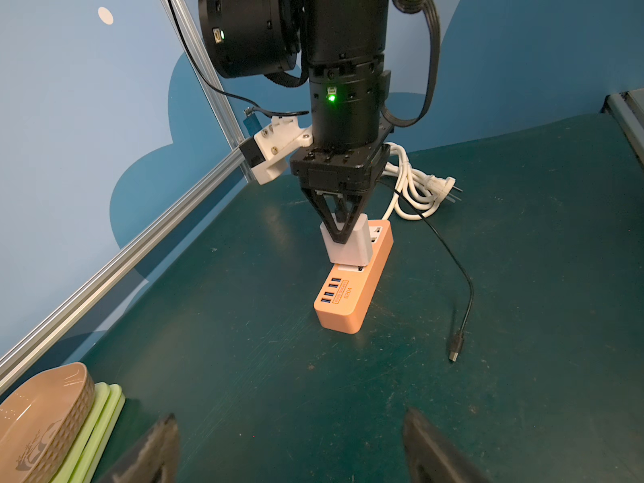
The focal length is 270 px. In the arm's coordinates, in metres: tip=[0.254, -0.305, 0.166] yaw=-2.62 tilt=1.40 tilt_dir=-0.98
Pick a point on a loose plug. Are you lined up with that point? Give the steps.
Loose plug: at (455, 349)
Where the gripper would land if it went straight down: below the image
Error right in the image ~ 0.098 m
Error up in the image ~ 0.100 m
Image right, in the arm's axes = (cos(yaw), sin(yaw)) = (cos(-2.62), sin(-2.62)) = (-0.867, -0.498)
Image up, in the arm's axes = (-sin(yaw), cos(yaw)) = (0.498, -0.867)
Move = error right * image right + error up * image up = 0.098 * (-0.867, -0.498) + 0.100 * (0.498, -0.867) = (-0.035, -0.136) m
New position = tip + move = (0.254, -0.305) + (-0.035, -0.136) = (0.219, -0.441) m
Distance to move = sqrt((-0.035)**2 + (-0.136)**2) = 0.140 m
Lined up (within 0.02 m)? 0.140 >= 0.02, so no
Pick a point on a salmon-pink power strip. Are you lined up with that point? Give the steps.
Salmon-pink power strip: at (346, 304)
Where the gripper would land if it went straight down: below the image
Error right in the image ~ 0.016 m
Error up in the image ~ 0.154 m
Image right, in the arm's axes = (cos(yaw), sin(yaw)) = (cos(-2.62), sin(-2.62)) = (-0.867, -0.498)
Image up, in the arm's axes = (-sin(yaw), cos(yaw)) = (0.498, -0.867)
Move = error right * image right + error up * image up = 0.016 * (-0.867, -0.498) + 0.154 * (0.498, -0.867) = (0.063, -0.141) m
New position = tip + move = (0.254, -0.305) + (0.063, -0.141) = (0.317, -0.446) m
Distance to move = sqrt(0.063**2 + (-0.141)**2) = 0.154 m
Lined up (within 0.02 m)? 0.154 >= 0.02, so no
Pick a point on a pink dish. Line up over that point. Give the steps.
Pink dish: at (32, 417)
Where the gripper would land if it went straight down: below the image
Error right in the image ~ -0.375 m
Error up in the image ~ 0.106 m
Image right, in the arm's axes = (cos(yaw), sin(yaw)) = (cos(-2.62), sin(-2.62)) = (-0.867, -0.498)
Image up, in the arm's axes = (-sin(yaw), cos(yaw)) = (0.498, -0.867)
Move = error right * image right + error up * image up = -0.375 * (-0.867, -0.498) + 0.106 * (0.498, -0.867) = (0.378, 0.095) m
New position = tip + move = (0.254, -0.305) + (0.378, 0.095) = (0.632, -0.210) m
Distance to move = sqrt(0.378**2 + 0.095**2) = 0.390 m
Lined up before the move (within 0.02 m)? 0.390 >= 0.02, so no
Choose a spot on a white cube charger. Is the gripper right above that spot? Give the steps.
White cube charger: at (352, 250)
Where the gripper would land if it went straight down: below the image
Error right in the image ~ 0.037 m
Error up in the image ~ 0.203 m
Image right, in the arm's axes = (cos(yaw), sin(yaw)) = (cos(-2.62), sin(-2.62)) = (-0.867, -0.498)
Image up, in the arm's axes = (-sin(yaw), cos(yaw)) = (0.498, -0.867)
Move = error right * image right + error up * image up = 0.037 * (-0.867, -0.498) + 0.203 * (0.498, -0.867) = (0.069, -0.194) m
New position = tip + move = (0.254, -0.305) + (0.069, -0.194) = (0.323, -0.499) m
Distance to move = sqrt(0.069**2 + (-0.194)**2) = 0.206 m
Lined up (within 0.02 m)? 0.206 >= 0.02, so no
